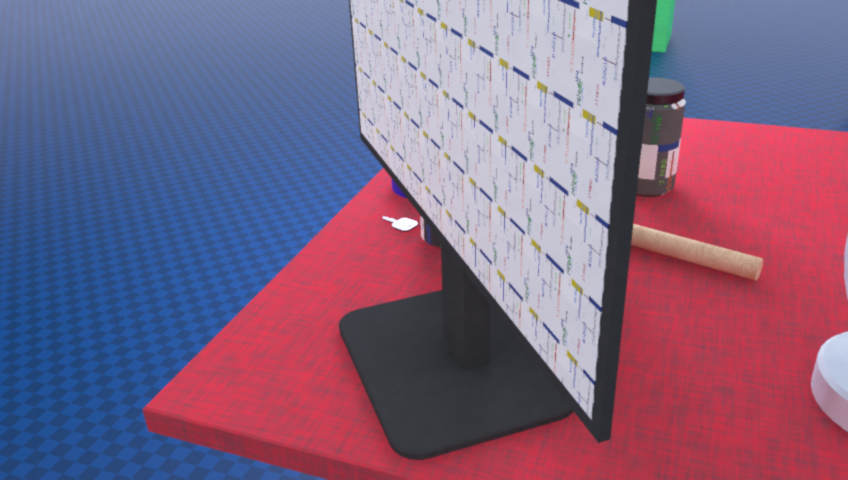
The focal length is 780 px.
- How much distance separates the camera from the jar near (661,137) in inches? Number only.
= 38.5
- Along the viewing direction, how far away is the surface at (629,156) in inches? Number only.
= 14.4
- Give me the range from the camera to the key near (402,224). [inches] Number only.
= 38.5
- What is the depth value of the monitor near (508,203) in inches? Number only.
= 20.1
